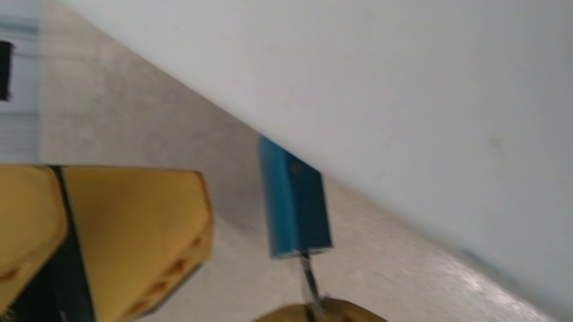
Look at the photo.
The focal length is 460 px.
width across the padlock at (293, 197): 0.5 inches
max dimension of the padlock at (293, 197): 0.8 inches
